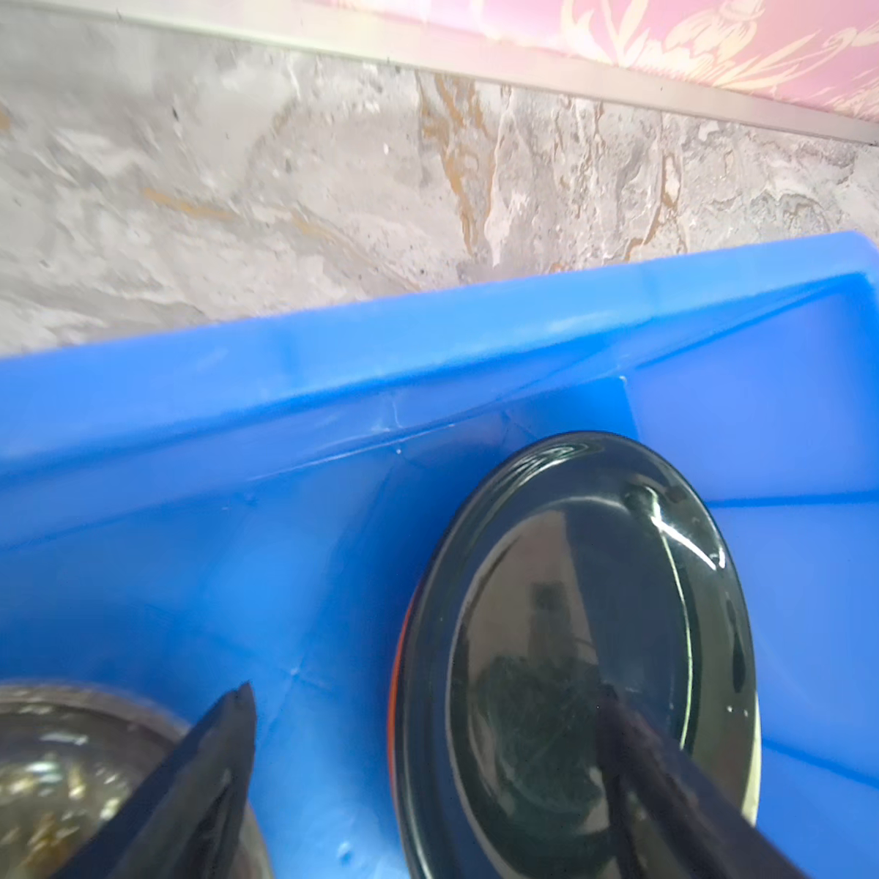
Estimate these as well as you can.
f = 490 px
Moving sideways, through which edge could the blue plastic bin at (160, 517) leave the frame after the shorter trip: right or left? left
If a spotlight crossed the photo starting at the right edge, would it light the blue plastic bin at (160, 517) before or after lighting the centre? after
